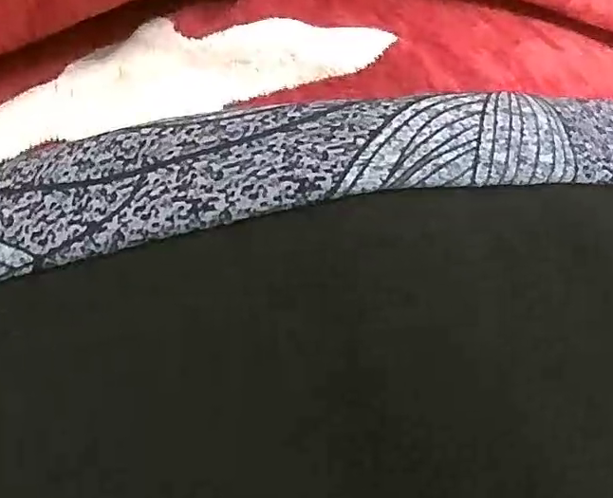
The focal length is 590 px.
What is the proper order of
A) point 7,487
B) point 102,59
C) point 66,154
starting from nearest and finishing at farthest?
point 7,487 < point 66,154 < point 102,59

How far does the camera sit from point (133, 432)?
113 millimetres

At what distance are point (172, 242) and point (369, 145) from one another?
0.056 metres

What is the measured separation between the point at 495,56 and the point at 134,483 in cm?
19.7

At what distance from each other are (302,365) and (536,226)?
0.077 metres

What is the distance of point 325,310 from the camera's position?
0.433 ft

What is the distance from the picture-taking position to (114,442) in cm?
11.1

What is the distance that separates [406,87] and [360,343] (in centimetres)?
10.1

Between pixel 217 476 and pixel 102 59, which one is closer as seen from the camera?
pixel 217 476

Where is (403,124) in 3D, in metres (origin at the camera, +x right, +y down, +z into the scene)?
(0.026, -0.034, 0.155)

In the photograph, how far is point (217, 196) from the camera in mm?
142

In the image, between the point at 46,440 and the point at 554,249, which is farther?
the point at 554,249

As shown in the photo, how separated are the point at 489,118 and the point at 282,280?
77 mm

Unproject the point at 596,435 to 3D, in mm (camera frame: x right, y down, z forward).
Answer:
(69, 38, 120)

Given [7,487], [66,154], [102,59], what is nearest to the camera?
[7,487]

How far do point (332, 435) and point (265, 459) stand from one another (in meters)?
0.015

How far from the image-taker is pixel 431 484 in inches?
4.38

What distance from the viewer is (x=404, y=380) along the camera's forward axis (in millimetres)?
124

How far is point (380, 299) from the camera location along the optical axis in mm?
135

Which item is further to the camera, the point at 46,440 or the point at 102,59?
the point at 102,59

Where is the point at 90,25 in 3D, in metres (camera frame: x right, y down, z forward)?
(-0.070, -0.082, 0.187)

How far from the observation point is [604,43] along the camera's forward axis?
0.819ft

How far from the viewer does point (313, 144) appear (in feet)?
0.491
